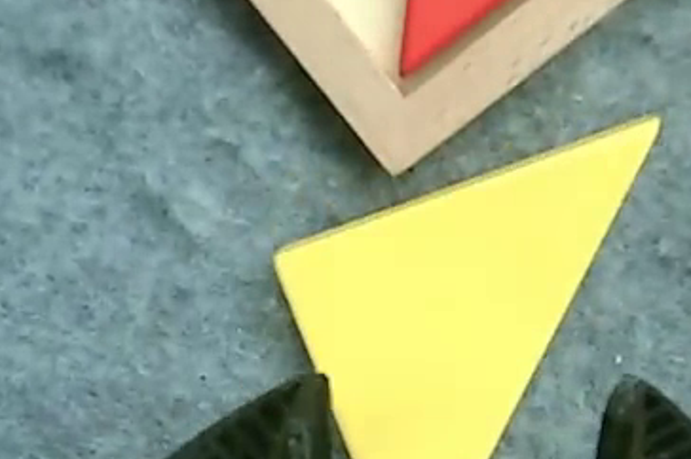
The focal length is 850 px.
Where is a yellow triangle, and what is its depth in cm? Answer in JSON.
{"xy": [429, 304], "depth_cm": 14.6}
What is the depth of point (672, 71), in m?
0.146
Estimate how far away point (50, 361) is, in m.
0.158
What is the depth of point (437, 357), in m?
0.148
